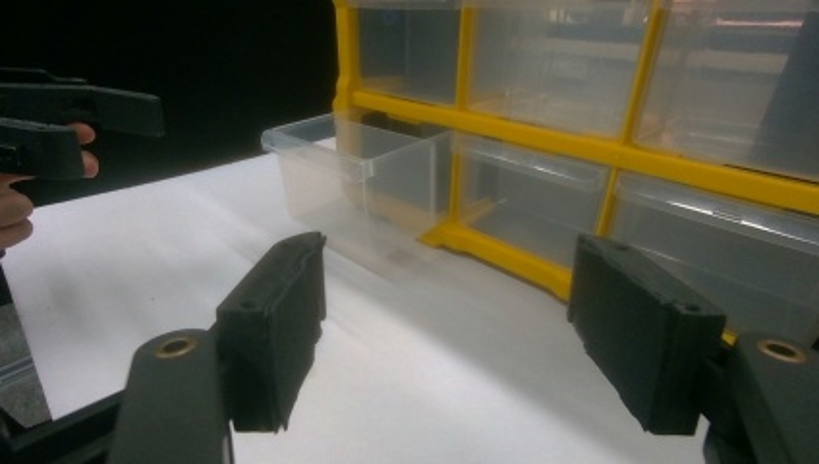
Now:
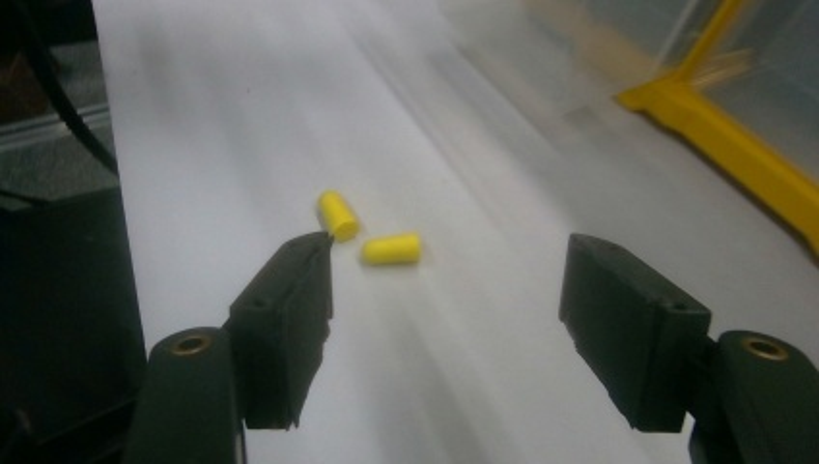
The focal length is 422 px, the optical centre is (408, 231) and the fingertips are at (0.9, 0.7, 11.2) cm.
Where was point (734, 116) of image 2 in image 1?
[491, 234]
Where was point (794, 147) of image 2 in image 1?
[525, 242]
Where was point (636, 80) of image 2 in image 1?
[425, 225]
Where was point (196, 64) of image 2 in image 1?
[103, 290]
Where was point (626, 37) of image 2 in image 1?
[408, 203]
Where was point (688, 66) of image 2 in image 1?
[454, 213]
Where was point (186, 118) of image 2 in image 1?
[99, 329]
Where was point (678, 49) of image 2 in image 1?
[440, 203]
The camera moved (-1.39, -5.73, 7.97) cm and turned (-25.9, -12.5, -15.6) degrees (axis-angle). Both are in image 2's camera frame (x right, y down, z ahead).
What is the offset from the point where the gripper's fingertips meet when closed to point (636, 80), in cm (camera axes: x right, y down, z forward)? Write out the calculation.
In image 1: (425, 225)
Lens distortion: small
Corrected for the turn = (425, 225) rotated by (25.9, 12.5, 15.6) degrees = (558, 36)
Disparity in x = 558 - 636 = -78 px
Pixels from centre = 558 - 408 = 150 px
Depth = (focal length × move right - pixels from centre × move ahead) / disparity = (422 × (-1.39) - 150 × 7.97) / (-78) = (-586.58 - 1195.5) / (-78) = -1782.08 / (-78) = 22.8 cm
Right of the camera ≈ 12.4 cm
Down from the camera ≈ -8.3 cm
Offset = (right, down, depth) - fingertips = (12.4, -8.3, 22.8) - (0.9, 0.7, 11.2) = (11.5, -9.0, 11.6) cm
Would closing now pinch that exact spot? no
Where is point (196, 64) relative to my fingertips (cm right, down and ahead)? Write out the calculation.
In image 1: (103, 290)
Lens distortion: small
Corrected for the turn = (103, 290) rotated by (25.9, 12.5, 15.6) degrees = (230, 30)
Disparity in x = 230 - 196 = 34 px
Pixels from centre = 230 - 408 = -178 px
Depth = (focal length × move right - pixels from centre × move ahead) / disparity = (422 × (-1.39) - (-178) × 7.97) / 34 = (-586.58 - (-1418.66)) / 34 = 832.08 / 34 = 24.5 cm
Right of the camera ≈ -12.5 cm
Down from the camera ≈ -9.8 cm
Offset = (right, down, depth) - fingertips = (-12.5, -9.8, 24.5) - (0.9, 0.7, 11.2) = (-13.4, -10.5, 13.3) cm
Would closing now pinch that exact spot? no
